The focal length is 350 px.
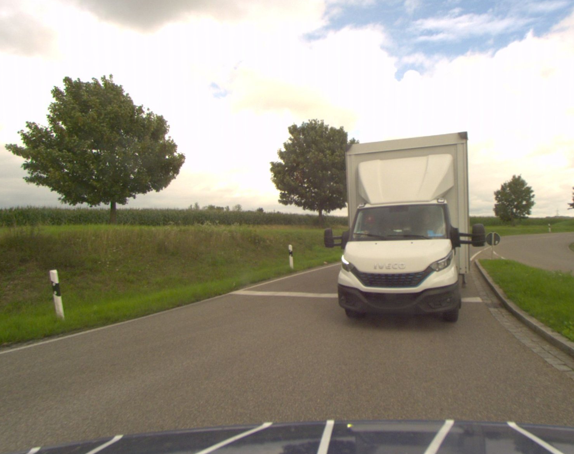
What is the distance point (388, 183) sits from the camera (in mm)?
7535

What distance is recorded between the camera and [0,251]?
10.5 meters

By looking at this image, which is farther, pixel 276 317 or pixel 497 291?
pixel 497 291

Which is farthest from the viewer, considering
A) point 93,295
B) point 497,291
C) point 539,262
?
point 539,262

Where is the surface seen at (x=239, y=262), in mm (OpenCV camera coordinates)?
(-1963, 1588, 15872)

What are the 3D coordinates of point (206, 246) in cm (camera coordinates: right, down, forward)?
(-334, 86, 1583)

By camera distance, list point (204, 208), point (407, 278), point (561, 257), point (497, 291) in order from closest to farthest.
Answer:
point (407, 278)
point (497, 291)
point (561, 257)
point (204, 208)

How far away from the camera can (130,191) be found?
78.8ft

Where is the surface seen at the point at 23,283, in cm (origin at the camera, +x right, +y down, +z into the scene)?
(-656, 145, 981)

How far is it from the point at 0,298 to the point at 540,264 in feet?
62.5

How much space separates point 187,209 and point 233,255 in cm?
2625

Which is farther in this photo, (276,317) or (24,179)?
(24,179)

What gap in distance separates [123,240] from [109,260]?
5.49ft

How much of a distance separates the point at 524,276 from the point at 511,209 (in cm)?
5269

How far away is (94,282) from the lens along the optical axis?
427 inches

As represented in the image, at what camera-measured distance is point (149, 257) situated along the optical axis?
1321cm

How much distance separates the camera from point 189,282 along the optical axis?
41.1ft

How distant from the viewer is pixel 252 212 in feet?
145

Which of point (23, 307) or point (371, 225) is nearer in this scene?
point (371, 225)

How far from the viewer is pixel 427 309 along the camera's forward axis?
17.9ft

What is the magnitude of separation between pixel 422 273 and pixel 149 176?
21.8 m

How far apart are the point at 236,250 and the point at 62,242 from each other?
22.6ft

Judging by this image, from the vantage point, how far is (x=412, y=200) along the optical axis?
6.99m
